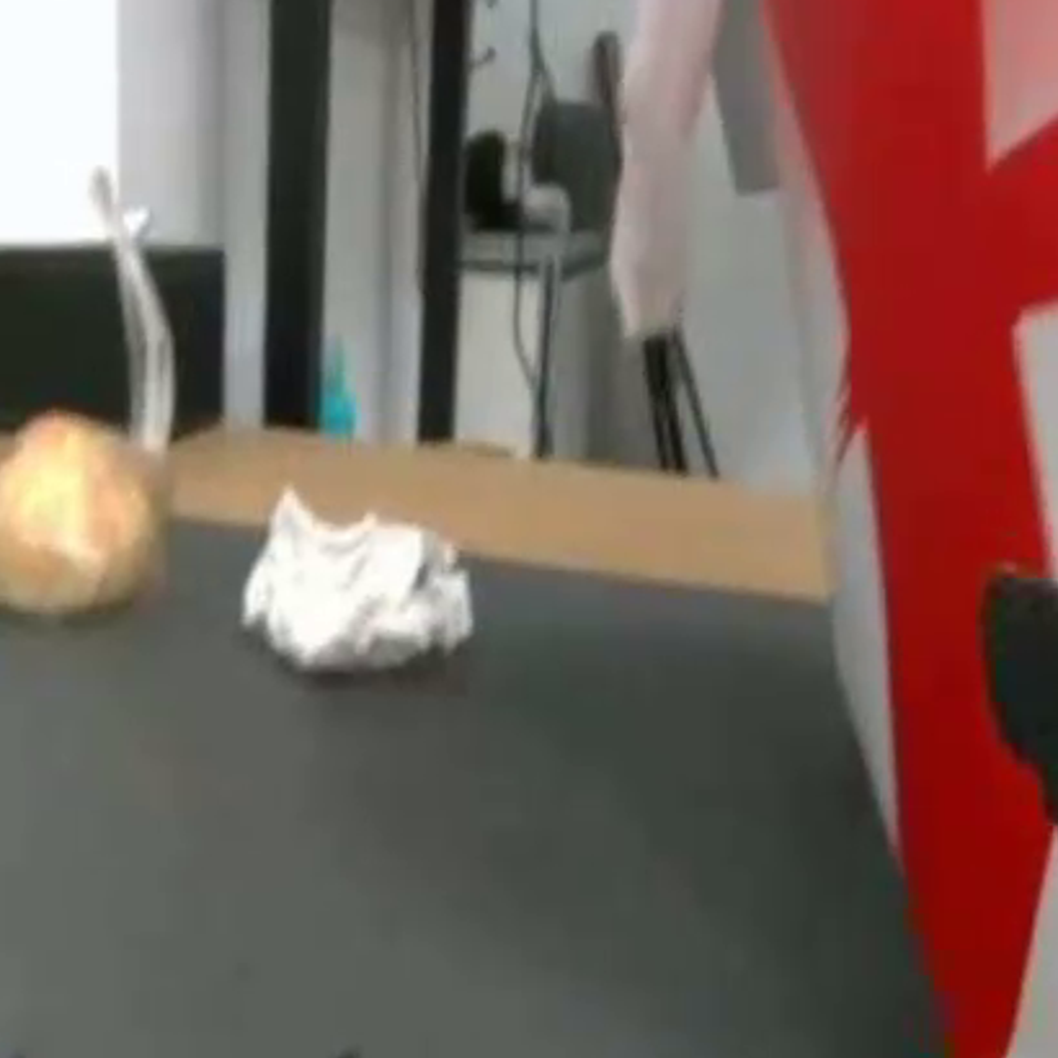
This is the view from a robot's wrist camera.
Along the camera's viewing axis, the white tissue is forty-seven centimetres out.
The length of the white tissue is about nine centimetres.
